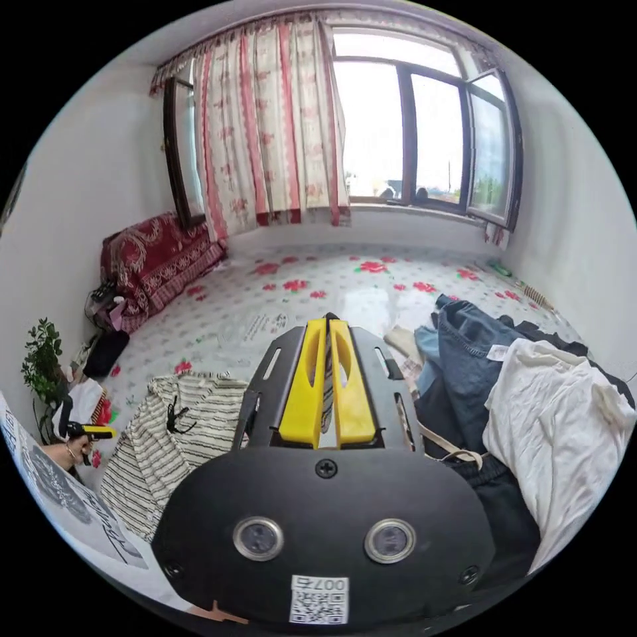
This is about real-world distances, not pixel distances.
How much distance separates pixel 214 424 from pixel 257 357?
0.332 meters

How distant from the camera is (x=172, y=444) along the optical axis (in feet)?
1.517

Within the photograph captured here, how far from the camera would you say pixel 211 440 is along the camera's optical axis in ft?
1.626

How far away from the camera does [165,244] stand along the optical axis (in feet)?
3.915

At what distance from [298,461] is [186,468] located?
0.709 meters

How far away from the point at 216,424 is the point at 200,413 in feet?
0.310

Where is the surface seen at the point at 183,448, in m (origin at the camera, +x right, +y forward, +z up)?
(-0.474, 0.462, -0.424)

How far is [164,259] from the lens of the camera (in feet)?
3.927

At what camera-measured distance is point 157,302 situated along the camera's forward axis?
3.818 ft

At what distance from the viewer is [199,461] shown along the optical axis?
1.436 feet

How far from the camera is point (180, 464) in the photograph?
415 millimetres

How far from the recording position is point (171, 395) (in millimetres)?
618

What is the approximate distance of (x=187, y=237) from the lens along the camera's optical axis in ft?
4.525

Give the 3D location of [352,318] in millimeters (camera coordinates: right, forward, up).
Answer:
(160, 930, 38)

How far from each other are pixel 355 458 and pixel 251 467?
0.032 meters

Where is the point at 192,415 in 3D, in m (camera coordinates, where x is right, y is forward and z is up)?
(-0.482, 0.562, -0.336)

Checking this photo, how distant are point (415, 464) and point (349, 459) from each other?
0.068 feet

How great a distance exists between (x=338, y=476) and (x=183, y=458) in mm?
732
